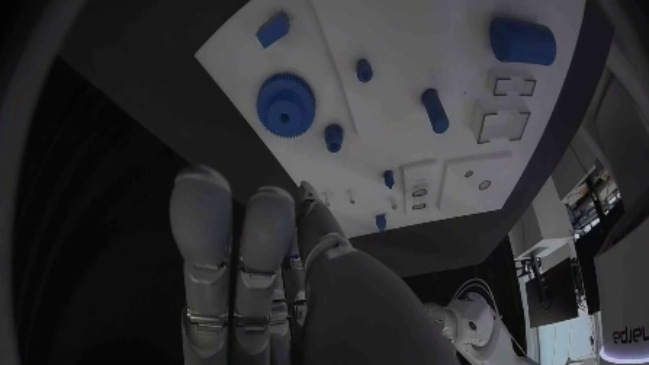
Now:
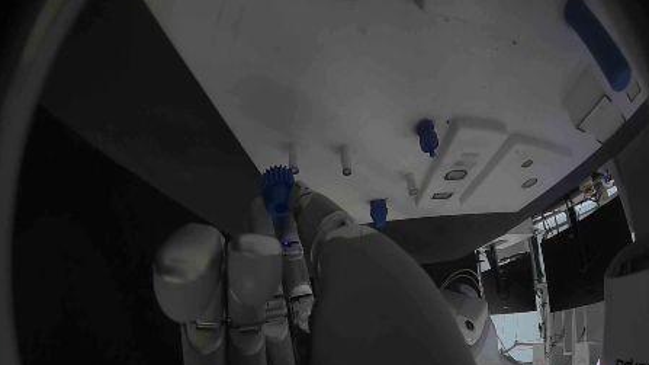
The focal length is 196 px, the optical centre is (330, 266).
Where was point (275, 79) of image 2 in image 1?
[313, 168]
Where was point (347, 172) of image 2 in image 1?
[352, 202]
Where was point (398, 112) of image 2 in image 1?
[369, 171]
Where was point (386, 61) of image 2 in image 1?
[355, 154]
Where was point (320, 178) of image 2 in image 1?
[341, 206]
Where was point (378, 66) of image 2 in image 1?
[353, 157]
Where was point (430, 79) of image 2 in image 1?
[378, 154]
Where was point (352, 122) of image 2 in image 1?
[349, 179]
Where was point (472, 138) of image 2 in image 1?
[414, 172]
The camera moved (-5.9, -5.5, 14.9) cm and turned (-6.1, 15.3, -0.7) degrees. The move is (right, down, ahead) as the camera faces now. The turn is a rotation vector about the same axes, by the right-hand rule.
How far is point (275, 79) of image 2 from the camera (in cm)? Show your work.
In image 1: (313, 168)
Lens distortion: too large to triangulate
Depth: about 8.7 cm
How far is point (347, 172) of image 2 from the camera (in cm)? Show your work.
In image 1: (352, 202)
Lens distortion: too large to triangulate
Depth: about 14.3 cm
